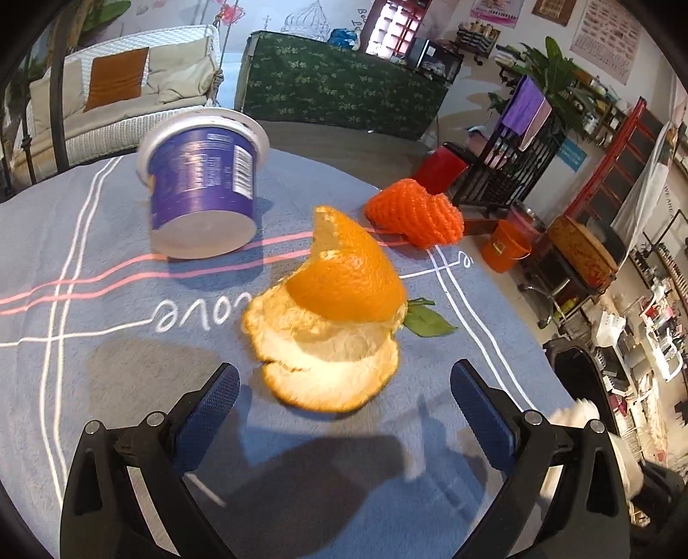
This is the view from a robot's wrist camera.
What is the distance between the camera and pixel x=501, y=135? ~40.0 in
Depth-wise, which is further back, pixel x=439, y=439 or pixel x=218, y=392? pixel x=439, y=439
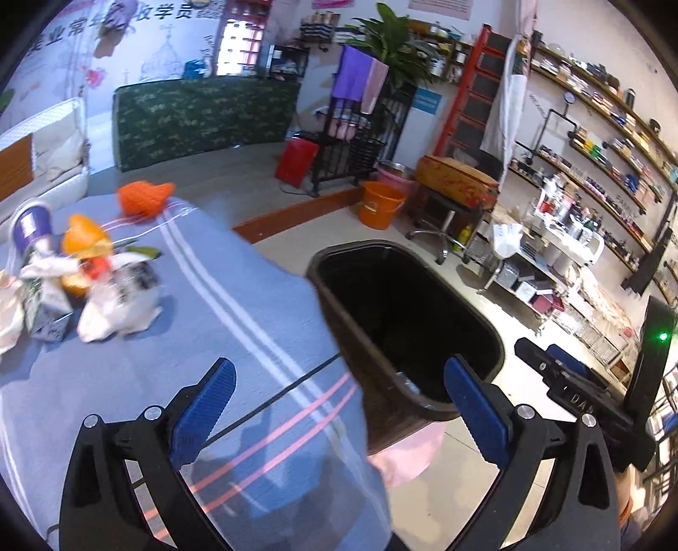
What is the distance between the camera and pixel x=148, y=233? ~10.4 in
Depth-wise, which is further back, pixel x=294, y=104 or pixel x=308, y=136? pixel x=294, y=104
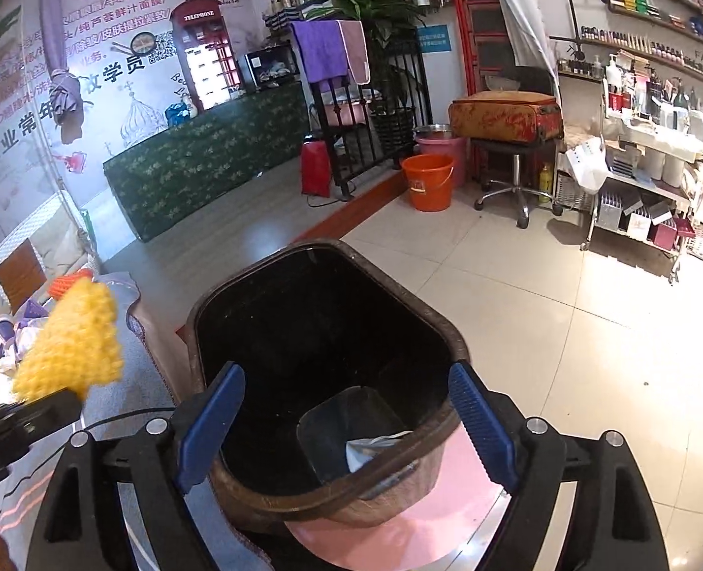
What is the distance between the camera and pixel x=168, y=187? ~75.6 in
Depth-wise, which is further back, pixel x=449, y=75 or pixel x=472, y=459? pixel x=449, y=75
